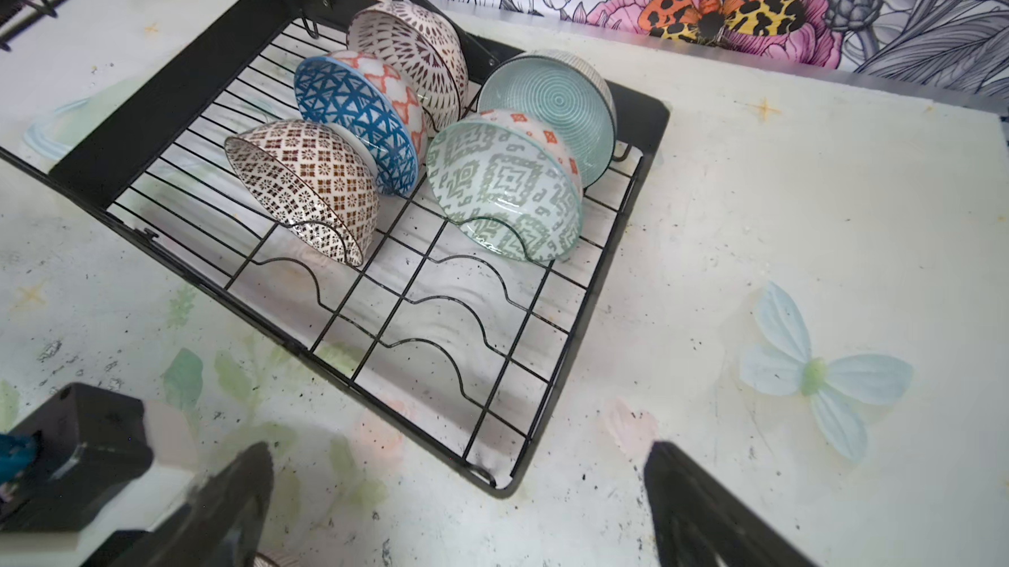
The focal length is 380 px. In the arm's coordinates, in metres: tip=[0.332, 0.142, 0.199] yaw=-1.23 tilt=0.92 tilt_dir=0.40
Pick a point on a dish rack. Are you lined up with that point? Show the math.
Dish rack: at (446, 332)
Going straight down, the gripper lands at: (476, 452)
Error right in the picture: about -0.021 m
Error up in the picture: about 0.078 m
Picture right, in the arm's axes = (cos(yaw), sin(yaw)) = (cos(-1.23), sin(-1.23)) = (0.334, -0.942)
Picture up, in the arm's axes = (-sin(yaw), cos(yaw)) = (0.942, 0.334)
Move = error right * picture right + error up * picture up = -0.021 * (0.334, -0.942) + 0.078 * (0.942, 0.334) = (0.066, 0.046) m
Goal = tip + move = (0.332, 0.142) + (0.066, 0.046) = (0.398, 0.188) m
Distance to move = sqrt(0.066^2 + 0.046^2) = 0.080 m
Lined up (within 0.02 m)? 0.080 >= 0.02, so no
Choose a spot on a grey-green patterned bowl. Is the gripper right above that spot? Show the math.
Grey-green patterned bowl: at (507, 192)
Going straight down, the gripper lands at: (476, 452)
Error right in the picture: about 0.030 m
Error up in the picture: about 0.180 m
Picture right, in the arm's axes = (cos(yaw), sin(yaw)) = (cos(-1.23), sin(-1.23)) = (0.334, -0.942)
Picture up, in the arm's axes = (-sin(yaw), cos(yaw)) = (0.942, 0.334)
Move = error right * picture right + error up * picture up = 0.030 * (0.334, -0.942) + 0.180 * (0.942, 0.334) = (0.180, 0.032) m
Goal = tip + move = (0.332, 0.142) + (0.180, 0.032) = (0.512, 0.174) m
Distance to move = sqrt(0.180^2 + 0.032^2) = 0.183 m
Lined up (within 0.02 m)? 0.183 >= 0.02, so no
